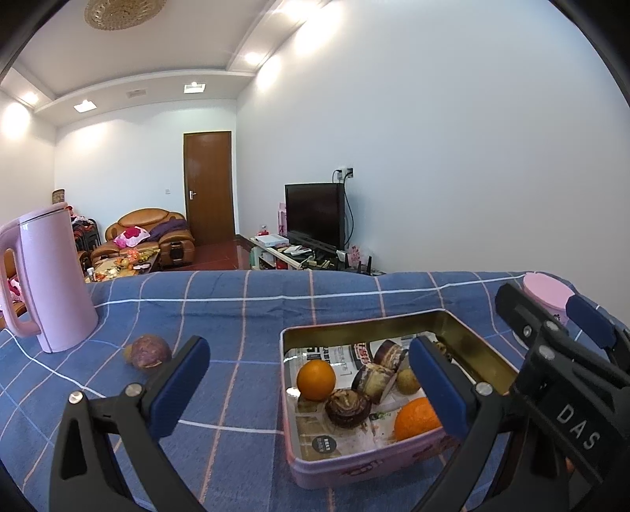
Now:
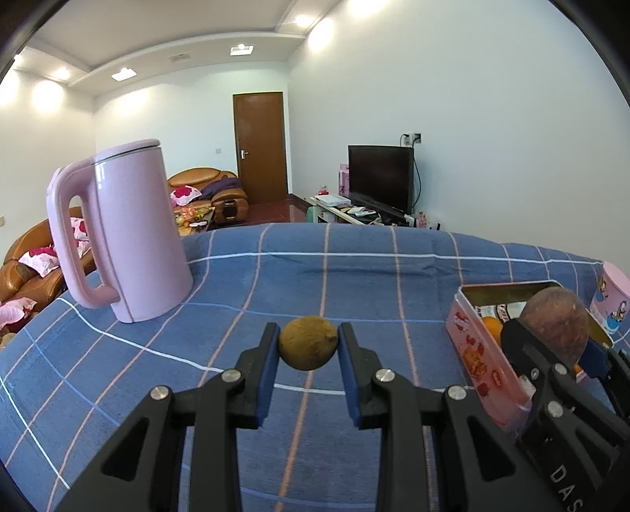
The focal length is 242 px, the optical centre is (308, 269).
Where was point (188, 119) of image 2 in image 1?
[141, 158]
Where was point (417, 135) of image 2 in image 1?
[350, 169]
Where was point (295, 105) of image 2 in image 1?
[242, 144]
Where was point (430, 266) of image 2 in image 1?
[277, 308]
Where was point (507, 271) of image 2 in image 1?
[378, 305]
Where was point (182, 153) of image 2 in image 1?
[133, 192]
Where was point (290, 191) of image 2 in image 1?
[237, 232]
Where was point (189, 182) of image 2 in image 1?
[139, 223]
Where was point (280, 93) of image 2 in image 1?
[229, 133]
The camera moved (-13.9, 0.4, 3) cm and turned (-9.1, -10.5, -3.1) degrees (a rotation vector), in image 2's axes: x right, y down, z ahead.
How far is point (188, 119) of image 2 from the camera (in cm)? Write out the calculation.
In image 1: (141, 158)
Lens distortion: too large to triangulate
Depth by eye ≈ 315.0 cm
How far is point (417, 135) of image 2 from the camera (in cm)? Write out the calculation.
In image 1: (350, 169)
Lens distortion: too large to triangulate
Depth by eye ≈ 133.6 cm
